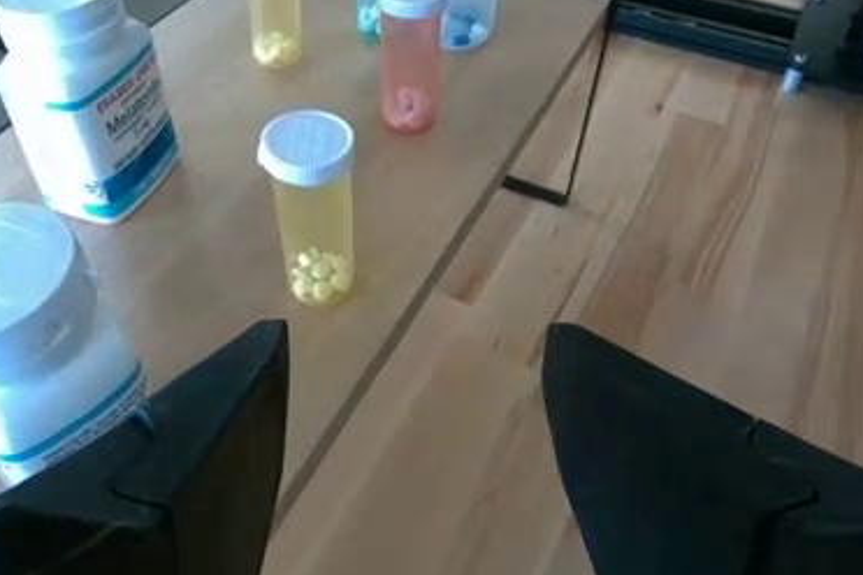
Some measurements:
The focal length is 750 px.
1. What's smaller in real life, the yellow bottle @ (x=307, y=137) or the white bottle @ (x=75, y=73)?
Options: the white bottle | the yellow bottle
the yellow bottle
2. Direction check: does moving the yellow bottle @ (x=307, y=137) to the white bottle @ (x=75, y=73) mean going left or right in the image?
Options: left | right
left
